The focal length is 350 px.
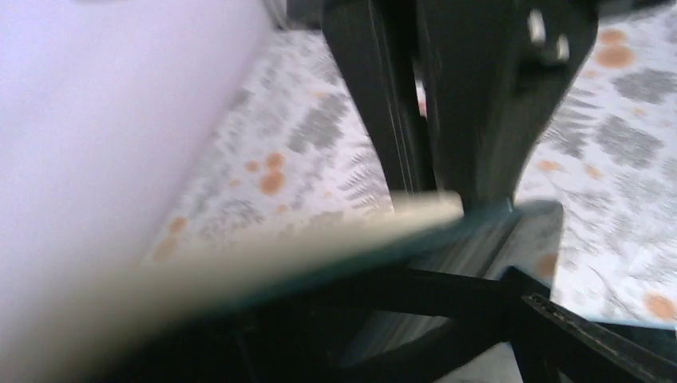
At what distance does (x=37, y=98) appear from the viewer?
0.378 m

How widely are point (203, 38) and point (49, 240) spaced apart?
15.08 inches

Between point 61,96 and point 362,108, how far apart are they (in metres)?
0.456

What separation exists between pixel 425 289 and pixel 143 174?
1.713ft

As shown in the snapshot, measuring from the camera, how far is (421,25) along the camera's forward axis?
7.6 centimetres

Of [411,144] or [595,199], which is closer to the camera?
[411,144]

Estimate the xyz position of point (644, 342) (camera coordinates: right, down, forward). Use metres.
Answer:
(0.247, 0.123, 0.278)

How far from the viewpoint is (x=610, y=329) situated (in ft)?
0.951

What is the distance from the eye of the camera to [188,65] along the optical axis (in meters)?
0.559

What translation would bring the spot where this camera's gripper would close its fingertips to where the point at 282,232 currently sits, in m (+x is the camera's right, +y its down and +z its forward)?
(-0.078, 0.021, 0.363)

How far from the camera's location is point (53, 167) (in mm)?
397

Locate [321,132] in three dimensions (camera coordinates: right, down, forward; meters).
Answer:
(-0.029, -0.090, 0.534)

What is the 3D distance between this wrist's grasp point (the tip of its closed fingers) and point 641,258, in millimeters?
356

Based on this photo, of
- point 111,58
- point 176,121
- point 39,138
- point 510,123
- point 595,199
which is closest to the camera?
point 510,123

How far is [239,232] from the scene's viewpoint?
1.575 ft

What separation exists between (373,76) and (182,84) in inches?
21.59

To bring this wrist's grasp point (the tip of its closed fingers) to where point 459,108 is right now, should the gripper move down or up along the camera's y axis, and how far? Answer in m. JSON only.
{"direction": "up", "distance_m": 0.053}

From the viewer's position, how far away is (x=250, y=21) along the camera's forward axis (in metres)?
0.688

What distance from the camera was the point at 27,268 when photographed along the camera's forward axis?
383mm

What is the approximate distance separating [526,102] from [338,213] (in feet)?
1.181

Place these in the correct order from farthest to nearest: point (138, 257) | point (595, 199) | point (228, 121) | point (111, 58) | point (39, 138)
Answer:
point (228, 121), point (138, 257), point (111, 58), point (39, 138), point (595, 199)

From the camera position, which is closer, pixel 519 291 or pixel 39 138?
pixel 519 291

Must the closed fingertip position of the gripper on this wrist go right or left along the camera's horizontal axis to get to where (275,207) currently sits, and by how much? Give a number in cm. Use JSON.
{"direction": "left", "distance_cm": 9.2}

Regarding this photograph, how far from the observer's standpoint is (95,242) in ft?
1.468

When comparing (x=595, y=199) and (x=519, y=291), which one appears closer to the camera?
(x=519, y=291)

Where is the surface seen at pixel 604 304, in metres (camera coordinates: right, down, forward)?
(0.238, 0.102, 0.307)

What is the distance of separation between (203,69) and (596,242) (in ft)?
1.987
